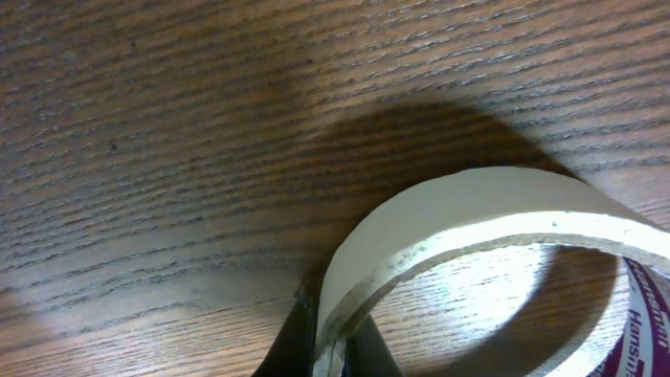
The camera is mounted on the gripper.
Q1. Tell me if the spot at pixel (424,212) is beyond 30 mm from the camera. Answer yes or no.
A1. Yes.

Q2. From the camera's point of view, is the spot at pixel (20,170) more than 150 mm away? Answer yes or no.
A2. No.

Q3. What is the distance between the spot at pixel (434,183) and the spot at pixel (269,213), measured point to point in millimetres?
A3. 41

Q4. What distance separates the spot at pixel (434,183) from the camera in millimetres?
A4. 80

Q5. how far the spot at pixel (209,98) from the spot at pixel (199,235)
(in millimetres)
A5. 35

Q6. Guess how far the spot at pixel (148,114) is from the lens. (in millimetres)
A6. 77

